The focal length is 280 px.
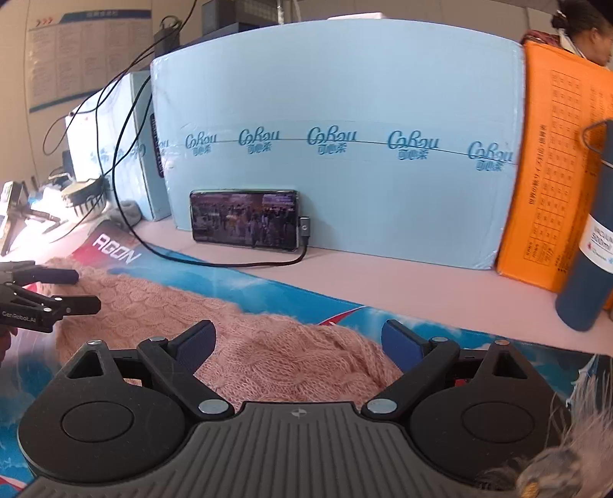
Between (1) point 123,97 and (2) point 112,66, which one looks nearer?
(1) point 123,97

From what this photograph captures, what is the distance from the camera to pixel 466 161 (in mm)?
247

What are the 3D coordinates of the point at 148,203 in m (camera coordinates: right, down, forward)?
(-0.264, -0.092, 0.455)

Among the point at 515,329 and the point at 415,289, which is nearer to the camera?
the point at 515,329

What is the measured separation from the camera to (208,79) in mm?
292

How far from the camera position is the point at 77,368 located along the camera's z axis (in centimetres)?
6.1

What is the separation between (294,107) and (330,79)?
0.051 meters

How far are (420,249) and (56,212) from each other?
805mm

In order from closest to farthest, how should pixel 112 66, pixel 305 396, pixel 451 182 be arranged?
1. pixel 305 396
2. pixel 451 182
3. pixel 112 66

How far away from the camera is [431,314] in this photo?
24.7 cm

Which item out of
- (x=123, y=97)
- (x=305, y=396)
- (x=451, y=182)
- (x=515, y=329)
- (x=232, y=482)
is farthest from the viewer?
(x=123, y=97)

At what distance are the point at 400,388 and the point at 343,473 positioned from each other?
0.032 meters

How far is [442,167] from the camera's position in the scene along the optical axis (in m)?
0.260

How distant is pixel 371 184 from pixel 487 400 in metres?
0.274

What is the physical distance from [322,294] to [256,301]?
0.216ft

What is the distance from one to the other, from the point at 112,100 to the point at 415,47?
49.7cm

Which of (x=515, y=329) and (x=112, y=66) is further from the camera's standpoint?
(x=112, y=66)

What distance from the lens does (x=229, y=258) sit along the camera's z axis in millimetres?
353

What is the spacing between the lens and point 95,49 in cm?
132.8

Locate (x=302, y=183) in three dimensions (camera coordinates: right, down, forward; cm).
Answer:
(0.7, -8.2, 32.2)

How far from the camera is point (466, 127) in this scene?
230 mm

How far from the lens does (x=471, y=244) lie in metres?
0.289

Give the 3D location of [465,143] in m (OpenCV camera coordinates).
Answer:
(0.172, -0.114, 0.238)
